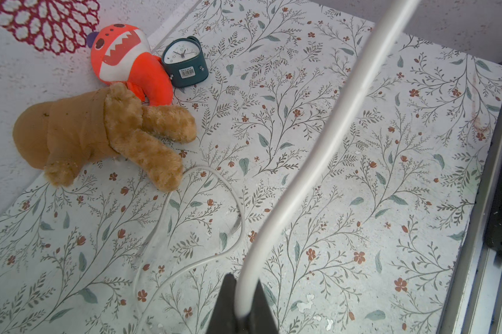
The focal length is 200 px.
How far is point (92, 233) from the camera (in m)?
0.358
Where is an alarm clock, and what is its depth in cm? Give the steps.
Position in the image: (184, 65)
Endpoints: (164, 68), (203, 56)
Size in pixels = sqrt((203 - 164)^2 + (68 - 56)^2) = 41 px
Actual size: about 8.4 cm
Depth = focal length * actual size / size in pixels = 200 * 8.4 / 41 = 41.0 cm
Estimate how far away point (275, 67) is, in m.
0.438
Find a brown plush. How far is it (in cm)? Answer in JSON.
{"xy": [90, 126], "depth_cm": 30.4}
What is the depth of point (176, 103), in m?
0.432
